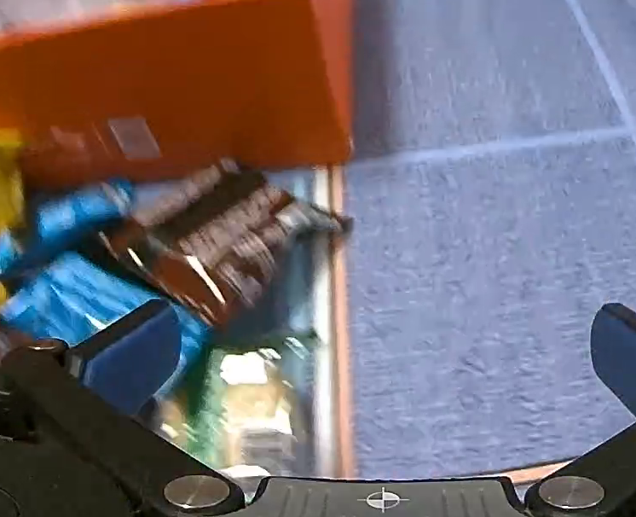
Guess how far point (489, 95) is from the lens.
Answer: Looks like 31.1 centimetres.
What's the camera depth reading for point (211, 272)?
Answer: About 23.2 centimetres from the camera.
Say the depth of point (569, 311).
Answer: That's 23.7 centimetres.
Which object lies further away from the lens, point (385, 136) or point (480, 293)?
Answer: Point (385, 136) is further away.
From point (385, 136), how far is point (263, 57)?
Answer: ~8.6 centimetres
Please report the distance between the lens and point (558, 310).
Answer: Close to 23.9 centimetres.
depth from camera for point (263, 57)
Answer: 24.8 centimetres from the camera.
